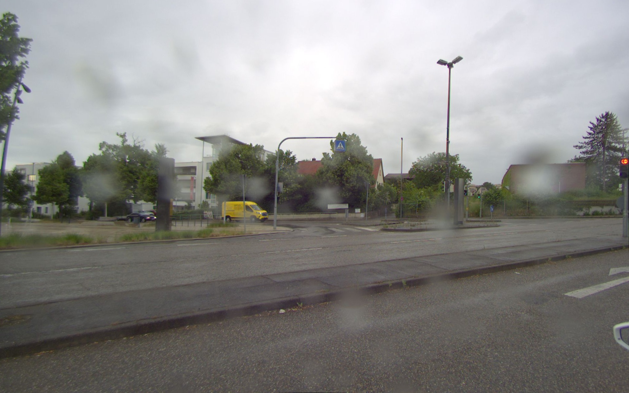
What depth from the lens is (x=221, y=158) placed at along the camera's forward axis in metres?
27.7

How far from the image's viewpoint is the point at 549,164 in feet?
227

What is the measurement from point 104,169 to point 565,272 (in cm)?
4045

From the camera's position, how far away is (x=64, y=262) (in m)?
7.40

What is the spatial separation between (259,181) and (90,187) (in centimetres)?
2091

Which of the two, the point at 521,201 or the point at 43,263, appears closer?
the point at 43,263

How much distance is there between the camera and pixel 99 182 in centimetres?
3489

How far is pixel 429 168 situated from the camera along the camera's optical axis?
79.9 m

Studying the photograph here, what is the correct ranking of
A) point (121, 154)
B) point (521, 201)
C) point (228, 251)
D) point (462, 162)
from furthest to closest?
point (462, 162) → point (121, 154) → point (521, 201) → point (228, 251)

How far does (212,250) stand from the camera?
9518 millimetres

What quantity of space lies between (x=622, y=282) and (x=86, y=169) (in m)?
66.3

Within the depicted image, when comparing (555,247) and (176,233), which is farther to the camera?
(176,233)

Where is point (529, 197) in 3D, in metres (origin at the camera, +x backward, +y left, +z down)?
(-38.91, -25.66, -0.17)

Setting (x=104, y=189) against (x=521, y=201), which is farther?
(x=521, y=201)

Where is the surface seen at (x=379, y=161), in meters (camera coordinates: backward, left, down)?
(-65.85, -12.86, -7.33)

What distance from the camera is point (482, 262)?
7.06 metres

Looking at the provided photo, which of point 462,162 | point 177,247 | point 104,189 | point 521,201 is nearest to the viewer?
point 177,247

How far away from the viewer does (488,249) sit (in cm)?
878

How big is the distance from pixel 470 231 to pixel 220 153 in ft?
68.6

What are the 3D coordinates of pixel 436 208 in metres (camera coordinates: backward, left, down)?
(-42.21, -15.70, 1.15)

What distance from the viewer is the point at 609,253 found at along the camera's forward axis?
9331 mm

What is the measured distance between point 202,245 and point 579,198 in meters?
45.0

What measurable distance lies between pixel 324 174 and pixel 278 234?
1161 inches
